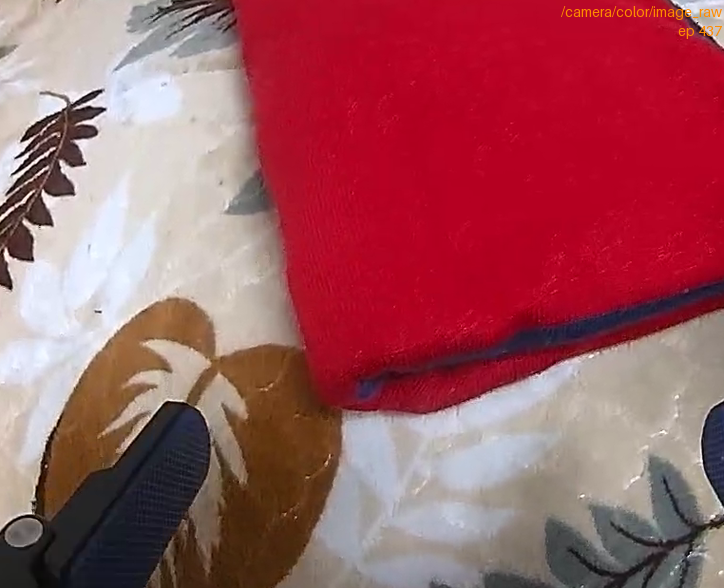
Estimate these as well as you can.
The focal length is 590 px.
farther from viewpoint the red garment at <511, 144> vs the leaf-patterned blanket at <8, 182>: the leaf-patterned blanket
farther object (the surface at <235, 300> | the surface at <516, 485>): the surface at <235, 300>
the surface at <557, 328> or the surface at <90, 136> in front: the surface at <557, 328>
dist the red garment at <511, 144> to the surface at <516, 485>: 10.3 cm
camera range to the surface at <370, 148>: 16.8 cm
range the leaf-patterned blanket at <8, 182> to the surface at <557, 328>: 28.6 cm
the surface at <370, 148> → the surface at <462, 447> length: 9.5 cm
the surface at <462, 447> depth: 17.5 cm
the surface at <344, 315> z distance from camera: 14.7 cm
